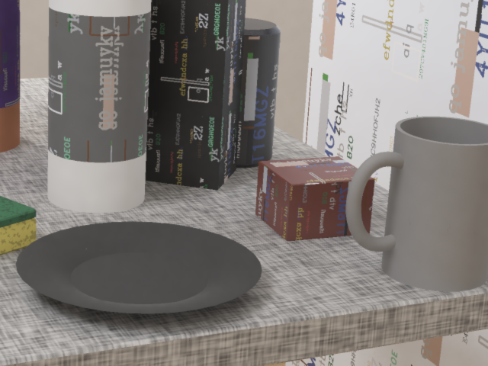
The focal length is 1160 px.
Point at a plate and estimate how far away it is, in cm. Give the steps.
Location: (139, 267)
Edge pixels: (16, 263), (261, 271)
Size in the image = √((261 - 16)² + (271 - 263)²) = 245 px
Actual size ≈ 15.7 cm
Depth = focal length × actual size / size in the image = 1160 × 15.7 / 245 = 74.3 cm
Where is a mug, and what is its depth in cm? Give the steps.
Location: (431, 204)
Edge pixels: (417, 117), (417, 287)
Size in the image = 287 - 117 = 170 px
Actual size ≈ 11.9 cm
Depth = focal length × actual size / size in the image = 1160 × 11.9 / 170 = 81.2 cm
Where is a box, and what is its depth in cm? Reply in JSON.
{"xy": [309, 197], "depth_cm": 84.2}
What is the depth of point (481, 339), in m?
1.18
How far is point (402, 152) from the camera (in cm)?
76.7
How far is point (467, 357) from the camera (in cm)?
119.9
